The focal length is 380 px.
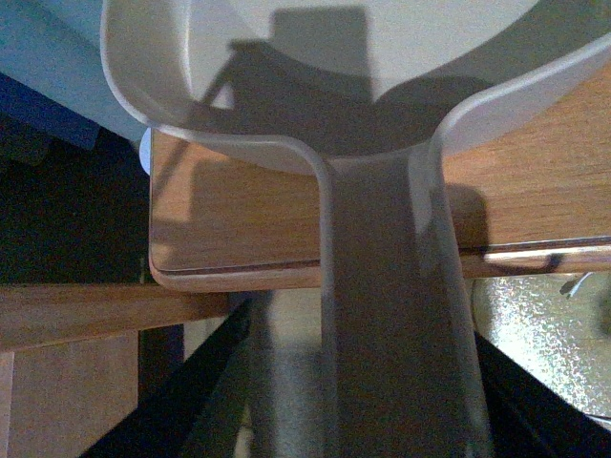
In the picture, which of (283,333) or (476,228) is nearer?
(476,228)

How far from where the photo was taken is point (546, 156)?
0.142 meters

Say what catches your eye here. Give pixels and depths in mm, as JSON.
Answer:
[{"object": "dustpan handle", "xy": [397, 316], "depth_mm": 86}]

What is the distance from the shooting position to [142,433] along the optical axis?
0.204ft

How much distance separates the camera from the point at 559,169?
14.0 cm

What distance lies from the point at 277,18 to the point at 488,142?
0.115m

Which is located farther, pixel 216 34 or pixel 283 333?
pixel 283 333

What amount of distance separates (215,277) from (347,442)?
4.42 inches

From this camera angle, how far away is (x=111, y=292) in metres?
0.460

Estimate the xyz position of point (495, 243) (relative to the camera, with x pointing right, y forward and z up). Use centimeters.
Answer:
(7.2, 14.3, -0.4)

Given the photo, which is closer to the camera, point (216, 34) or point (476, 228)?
point (476, 228)

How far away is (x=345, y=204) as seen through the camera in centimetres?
9.8

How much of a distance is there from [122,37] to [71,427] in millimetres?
408

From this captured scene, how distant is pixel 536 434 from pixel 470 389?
1.3 cm

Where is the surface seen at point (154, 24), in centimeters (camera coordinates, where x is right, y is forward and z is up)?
(-7.5, 18.8, 10.5)

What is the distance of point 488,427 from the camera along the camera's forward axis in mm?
70

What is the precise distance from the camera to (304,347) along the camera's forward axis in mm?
689

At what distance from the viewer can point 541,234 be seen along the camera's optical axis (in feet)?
0.457
